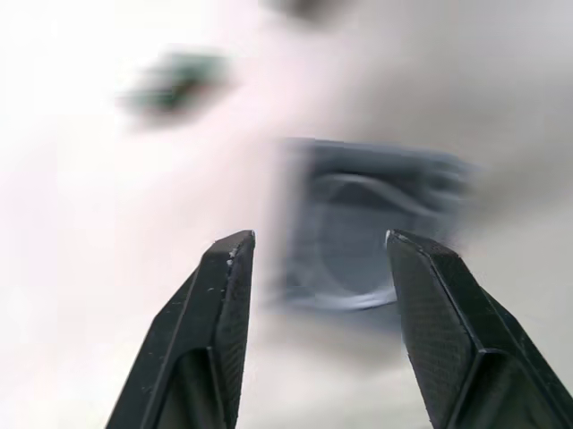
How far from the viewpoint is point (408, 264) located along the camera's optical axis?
8.6cm

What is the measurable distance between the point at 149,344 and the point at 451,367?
0.054 meters

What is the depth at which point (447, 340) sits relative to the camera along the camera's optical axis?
6.5cm

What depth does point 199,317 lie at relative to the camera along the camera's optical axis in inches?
2.47

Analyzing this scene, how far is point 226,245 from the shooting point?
82mm

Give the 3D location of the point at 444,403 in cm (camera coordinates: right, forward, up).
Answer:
(3.0, 6.7, -3.6)

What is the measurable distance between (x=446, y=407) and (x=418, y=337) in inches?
0.61

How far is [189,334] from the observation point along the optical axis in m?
0.060

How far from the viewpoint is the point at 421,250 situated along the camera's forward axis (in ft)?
0.258

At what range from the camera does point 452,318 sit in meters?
0.063

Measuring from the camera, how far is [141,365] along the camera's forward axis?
0.058m

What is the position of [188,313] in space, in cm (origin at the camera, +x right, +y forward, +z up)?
(-1.8, 6.4, -1.8)

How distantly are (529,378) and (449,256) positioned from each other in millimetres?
26

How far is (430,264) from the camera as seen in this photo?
73 mm

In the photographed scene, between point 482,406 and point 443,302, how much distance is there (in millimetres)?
18

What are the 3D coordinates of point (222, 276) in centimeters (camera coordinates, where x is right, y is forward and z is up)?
(-1.3, 7.0, -1.3)
